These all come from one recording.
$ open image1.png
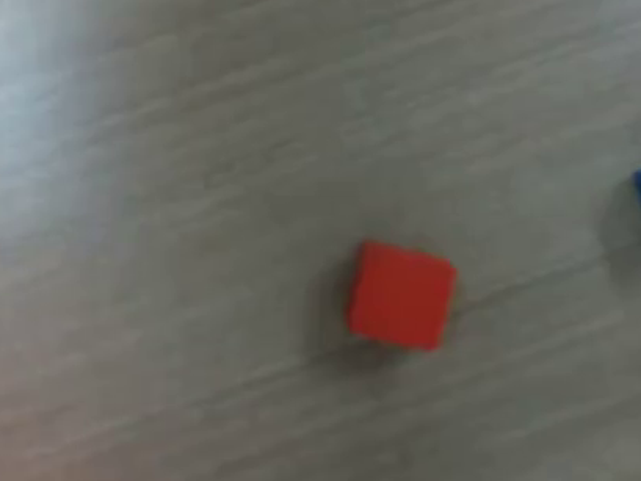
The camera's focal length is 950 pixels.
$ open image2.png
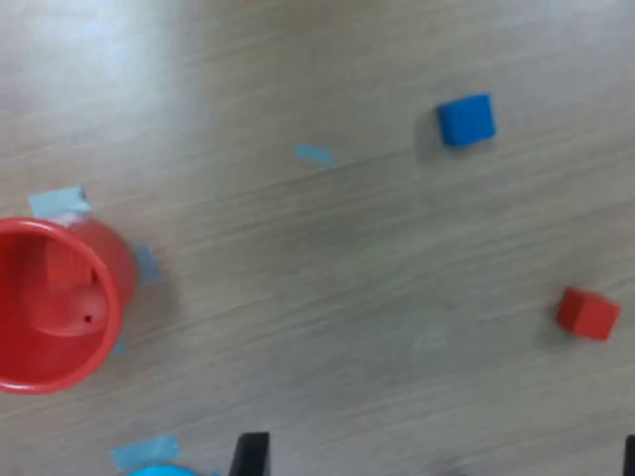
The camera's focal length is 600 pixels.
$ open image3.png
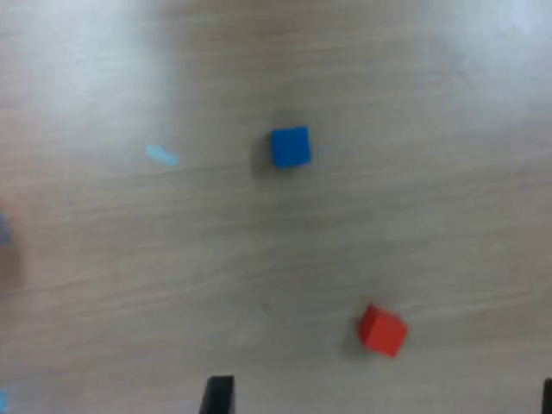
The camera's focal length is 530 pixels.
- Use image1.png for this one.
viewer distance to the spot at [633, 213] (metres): 0.290
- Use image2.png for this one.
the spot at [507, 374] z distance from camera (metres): 0.427
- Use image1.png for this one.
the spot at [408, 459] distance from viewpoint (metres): 0.292
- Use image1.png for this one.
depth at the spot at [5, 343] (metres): 0.287
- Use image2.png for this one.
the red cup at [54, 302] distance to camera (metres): 0.385
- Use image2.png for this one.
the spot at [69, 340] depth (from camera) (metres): 0.383
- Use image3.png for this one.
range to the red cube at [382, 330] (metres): 0.386
